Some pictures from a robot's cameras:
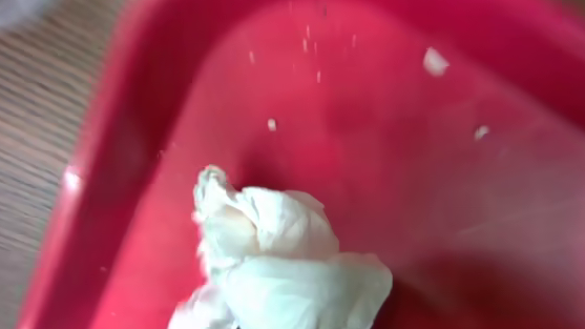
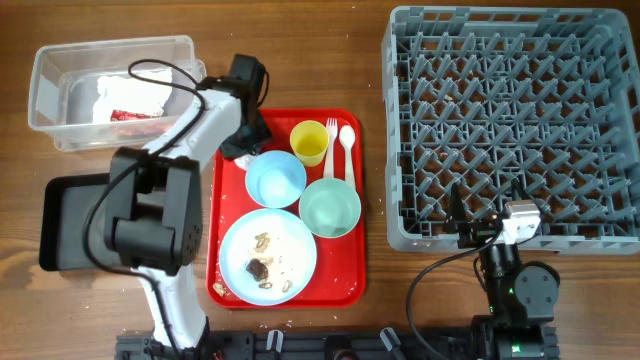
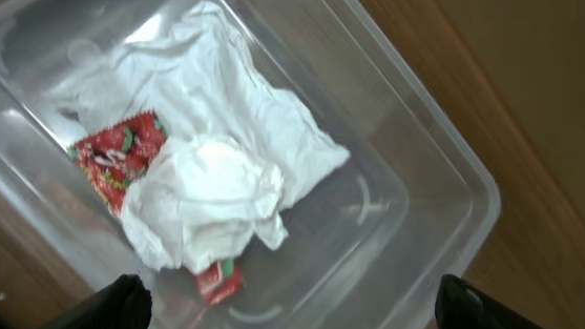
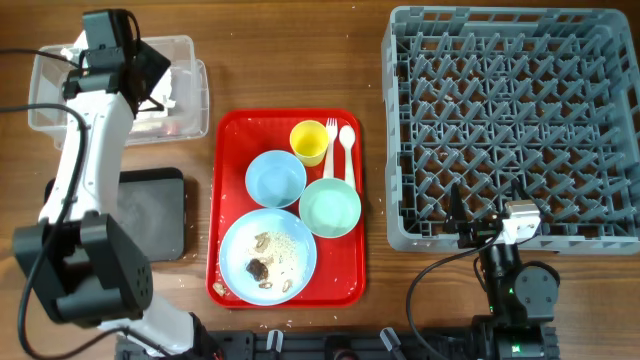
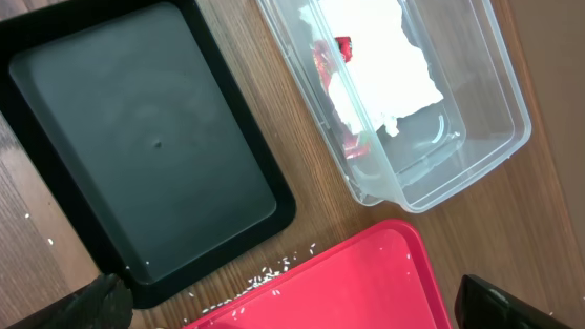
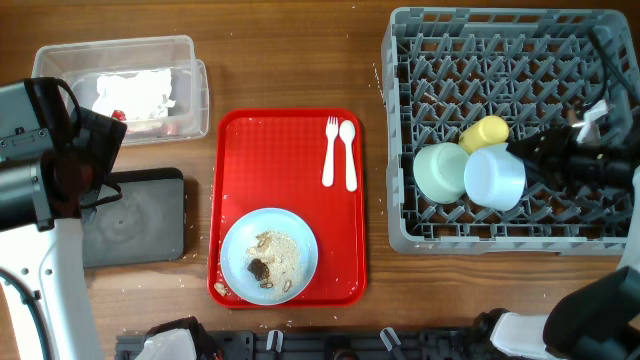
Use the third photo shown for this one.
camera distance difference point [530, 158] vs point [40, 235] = 136 mm
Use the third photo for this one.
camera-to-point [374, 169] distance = 287 mm
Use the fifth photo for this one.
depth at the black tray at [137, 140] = 340 mm
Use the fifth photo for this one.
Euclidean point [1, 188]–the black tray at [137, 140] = 122 mm
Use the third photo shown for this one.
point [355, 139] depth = 283 mm
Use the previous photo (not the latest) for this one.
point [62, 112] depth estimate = 320 mm
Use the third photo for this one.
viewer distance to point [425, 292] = 183 mm
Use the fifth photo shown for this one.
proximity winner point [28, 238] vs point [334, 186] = Point [28, 238]
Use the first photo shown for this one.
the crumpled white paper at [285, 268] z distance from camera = 77 mm
